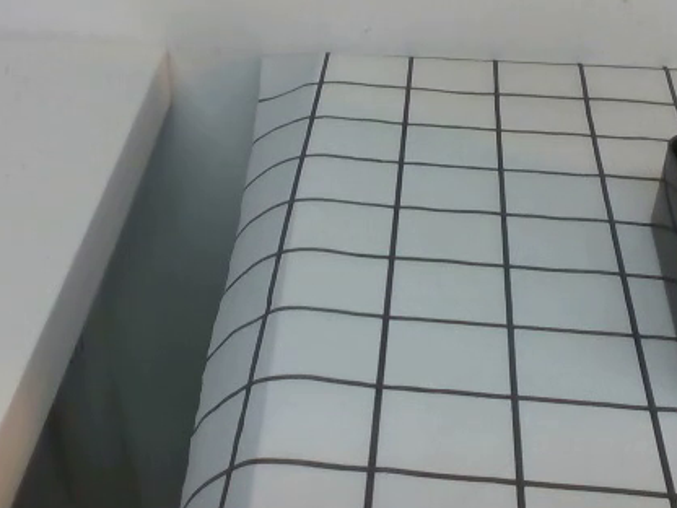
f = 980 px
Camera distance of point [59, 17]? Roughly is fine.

59 centimetres

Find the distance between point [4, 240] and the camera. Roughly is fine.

43 centimetres

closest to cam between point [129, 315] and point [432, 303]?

point [432, 303]

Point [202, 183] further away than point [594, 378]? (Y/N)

Y

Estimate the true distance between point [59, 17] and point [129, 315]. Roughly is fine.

22 centimetres

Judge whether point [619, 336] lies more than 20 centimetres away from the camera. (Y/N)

Y

